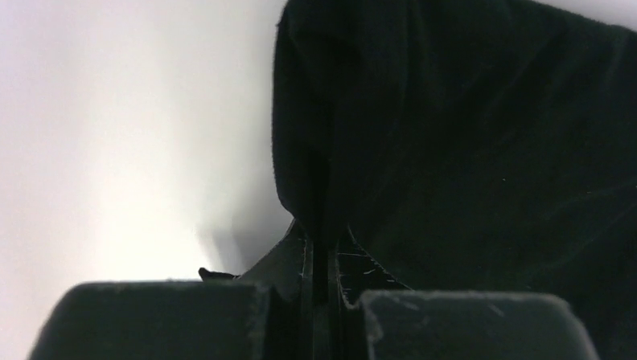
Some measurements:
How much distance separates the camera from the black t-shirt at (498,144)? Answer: About 16.0 cm
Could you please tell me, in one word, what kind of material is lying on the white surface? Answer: Fabric
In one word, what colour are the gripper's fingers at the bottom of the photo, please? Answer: Black
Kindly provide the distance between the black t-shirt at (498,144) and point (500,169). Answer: About 1.3 cm
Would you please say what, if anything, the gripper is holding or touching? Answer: The gripper is pinching a piece of black fabric.
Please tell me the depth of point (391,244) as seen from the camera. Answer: About 18.2 cm
